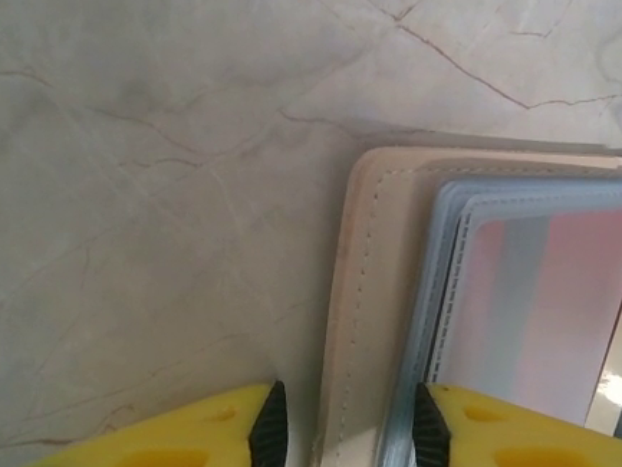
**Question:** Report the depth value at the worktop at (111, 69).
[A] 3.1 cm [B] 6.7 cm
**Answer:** [B]

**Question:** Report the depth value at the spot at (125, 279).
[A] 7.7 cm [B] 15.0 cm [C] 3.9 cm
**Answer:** [A]

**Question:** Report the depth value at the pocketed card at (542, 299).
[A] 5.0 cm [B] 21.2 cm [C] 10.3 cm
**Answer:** [C]

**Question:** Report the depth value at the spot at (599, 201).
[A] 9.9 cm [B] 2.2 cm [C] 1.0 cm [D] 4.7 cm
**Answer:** [A]

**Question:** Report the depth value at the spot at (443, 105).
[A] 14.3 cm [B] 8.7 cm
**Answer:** [B]

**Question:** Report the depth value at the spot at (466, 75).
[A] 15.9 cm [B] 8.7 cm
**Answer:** [B]

